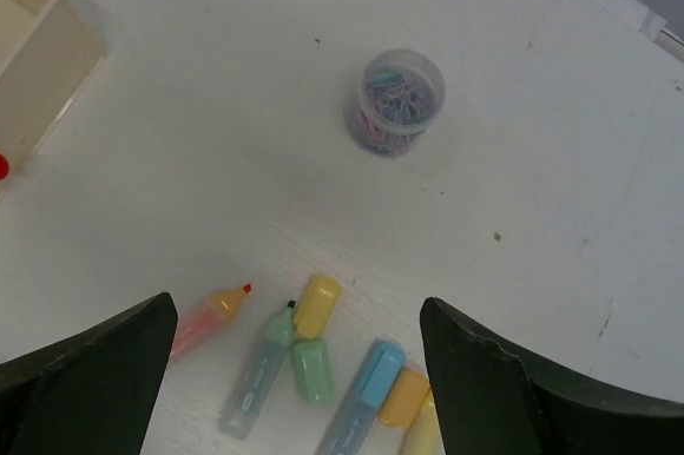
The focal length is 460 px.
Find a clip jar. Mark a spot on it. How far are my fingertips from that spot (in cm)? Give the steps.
Where the fingertips would meet: pixel (296, 307), depth ≈ 14.9 cm
Clip jar: pixel (399, 98), depth ≈ 31.1 cm
Ahead = object depth - fingertip depth = 31.1 - 14.9 = 16.2 cm
Right of the fingertips ≈ 6.2 cm
Down from the fingertips ≈ -12.3 cm
Total distance = √(ahead² + right² + down²) = √(16.2² + 6.2² + (-12.3)²) = 21.3 cm
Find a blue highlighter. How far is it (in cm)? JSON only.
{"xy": [352, 421], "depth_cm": 32.9}
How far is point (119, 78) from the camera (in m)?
0.344
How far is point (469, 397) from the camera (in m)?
0.104
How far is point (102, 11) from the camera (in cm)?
34.6
